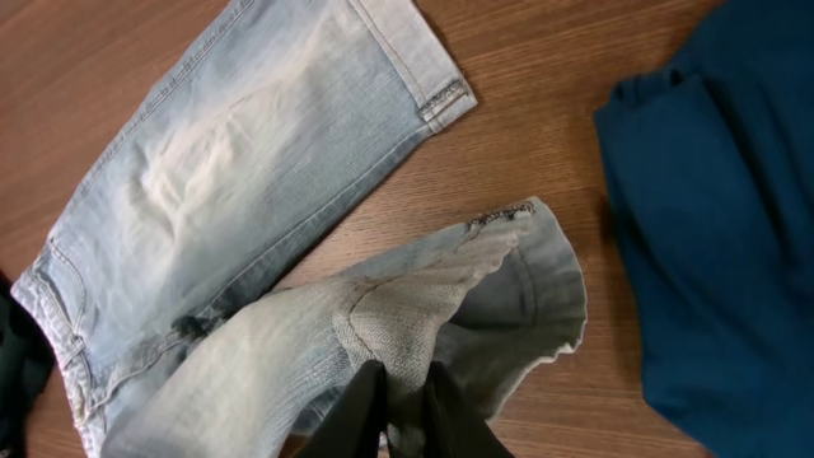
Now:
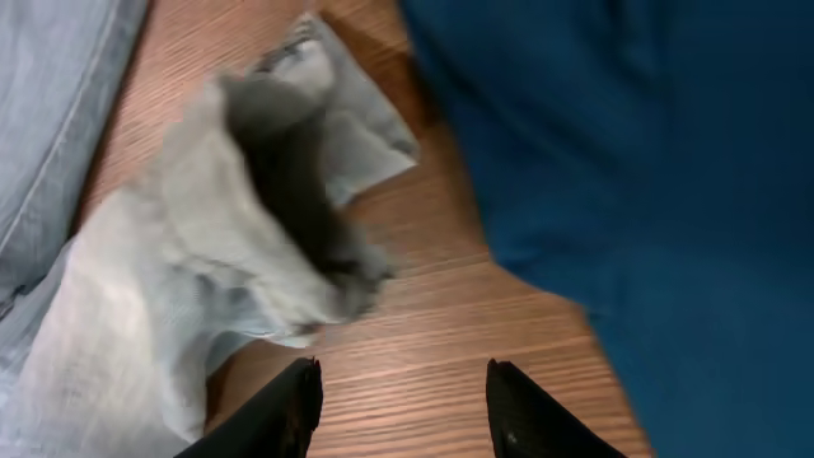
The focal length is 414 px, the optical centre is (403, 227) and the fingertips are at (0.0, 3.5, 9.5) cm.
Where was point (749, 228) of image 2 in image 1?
out of view
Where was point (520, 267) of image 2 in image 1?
[672, 414]
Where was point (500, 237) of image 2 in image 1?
[657, 383]
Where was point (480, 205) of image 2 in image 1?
[644, 353]
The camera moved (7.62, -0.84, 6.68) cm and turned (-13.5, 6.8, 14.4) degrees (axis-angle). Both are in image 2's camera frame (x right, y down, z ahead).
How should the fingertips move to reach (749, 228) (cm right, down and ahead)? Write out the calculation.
Same point in image 1: out of view, so can't triangulate
Depth ≈ 16.2 cm
Right of the camera ≈ 13.7 cm
Down from the camera ≈ 0.0 cm
Offset = (right, down, depth) - fingertips = (13.7, 0.0, 16.2) - (0.0, 3.5, 9.5) = (13.7, -3.5, 6.7) cm
If I closed now, would that point be between the fingertips? no
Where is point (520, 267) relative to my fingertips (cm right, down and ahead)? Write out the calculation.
Same point in image 1: (672, 414)
Lens distortion: small
Corrected for the turn = (672, 414) rotated by (13.5, -6.8, -14.4) degrees = (617, 242)
Disparity in x = 617 - 520 = 97 px
Pixels from centre = 617 - 403 = 214 px
Depth = (focal length * move right - pixels from centre * move ahead) / disparity = (414 * 7.62 - 214 * 6.68) / 97 = (3154.68 - 1429.52) / 97 = 1725.16 / 97 = 17.8 cm
Right of the camera = (x - centre x) * depth / focal length = (520 - 403) * 17.8 / 414 = 5.0 cm
Down from the camera = (y - centre y) * depth / focal length = (267 - 227) * 17.8 / 414 = 1.7 cm
Offset = (right, down, depth) - fingertips = (5.0, 1.7, 17.8) - (0.0, 3.5, 9.5) = (5.0, -1.8, 8.3) cm
If I closed now, would that point be between the fingertips? no
